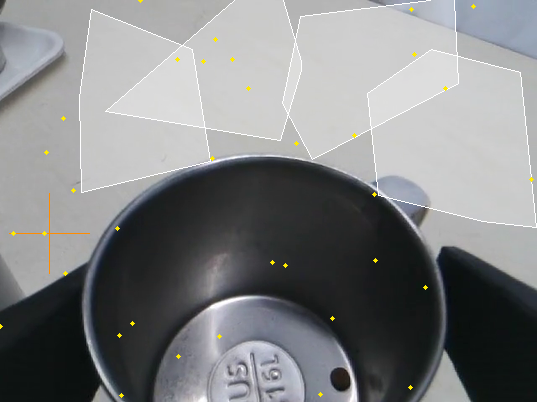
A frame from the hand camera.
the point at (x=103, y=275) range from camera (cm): 10.2
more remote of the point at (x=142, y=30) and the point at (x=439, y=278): point at (x=142, y=30)
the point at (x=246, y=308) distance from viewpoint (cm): 13.4
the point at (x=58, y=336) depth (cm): 8.4
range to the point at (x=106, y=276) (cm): 10.4
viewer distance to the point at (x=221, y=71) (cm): 32.5
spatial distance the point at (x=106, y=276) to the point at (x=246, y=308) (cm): 4.8
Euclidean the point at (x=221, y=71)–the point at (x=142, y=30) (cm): 9.6
